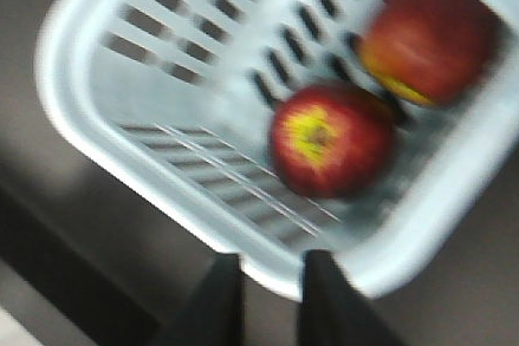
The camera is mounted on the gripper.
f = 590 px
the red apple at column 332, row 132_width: 6.8 centimetres.
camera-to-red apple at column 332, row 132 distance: 31.0 centimetres.
